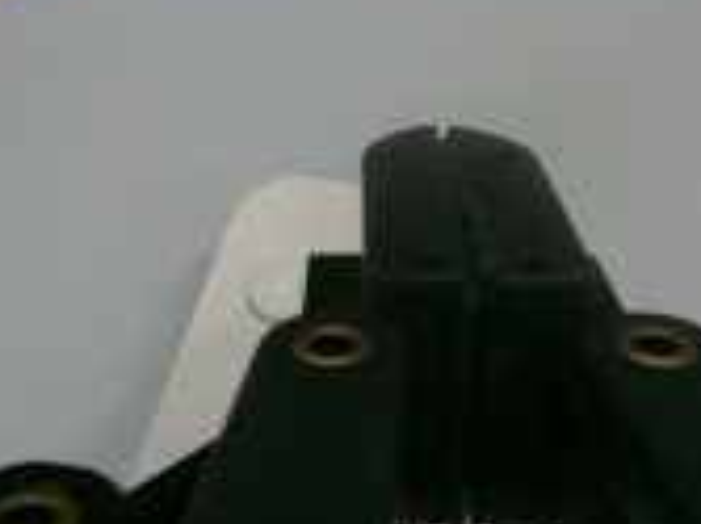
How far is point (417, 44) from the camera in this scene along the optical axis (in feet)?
0.901

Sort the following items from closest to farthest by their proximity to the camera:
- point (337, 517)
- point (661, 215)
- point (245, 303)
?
point (337, 517) < point (245, 303) < point (661, 215)

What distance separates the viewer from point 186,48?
27.4 cm

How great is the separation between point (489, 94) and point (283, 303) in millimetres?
108

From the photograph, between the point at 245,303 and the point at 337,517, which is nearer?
the point at 337,517

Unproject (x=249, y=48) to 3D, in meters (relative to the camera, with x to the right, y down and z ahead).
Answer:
(-0.030, -0.064, 0.274)

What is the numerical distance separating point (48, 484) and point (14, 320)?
0.170m

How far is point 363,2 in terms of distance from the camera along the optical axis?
11.22 inches

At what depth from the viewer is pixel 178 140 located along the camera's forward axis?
255 mm

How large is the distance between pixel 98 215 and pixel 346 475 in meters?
0.193

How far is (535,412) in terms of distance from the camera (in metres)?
0.083

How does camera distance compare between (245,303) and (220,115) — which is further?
(220,115)

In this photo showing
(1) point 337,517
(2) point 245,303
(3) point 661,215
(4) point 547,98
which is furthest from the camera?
(4) point 547,98

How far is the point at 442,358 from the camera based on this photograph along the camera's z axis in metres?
0.081

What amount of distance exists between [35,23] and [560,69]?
16.0cm

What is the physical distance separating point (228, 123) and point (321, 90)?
2.9 centimetres

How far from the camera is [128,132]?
0.257m

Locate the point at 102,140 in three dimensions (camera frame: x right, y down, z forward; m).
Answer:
(-0.069, -0.034, 0.255)

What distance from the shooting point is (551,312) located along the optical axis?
78 millimetres

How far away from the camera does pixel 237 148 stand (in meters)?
0.254

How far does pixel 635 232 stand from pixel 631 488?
0.184 metres

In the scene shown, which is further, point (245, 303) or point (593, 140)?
point (593, 140)

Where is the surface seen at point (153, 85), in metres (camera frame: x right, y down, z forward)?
(-0.057, -0.051, 0.266)
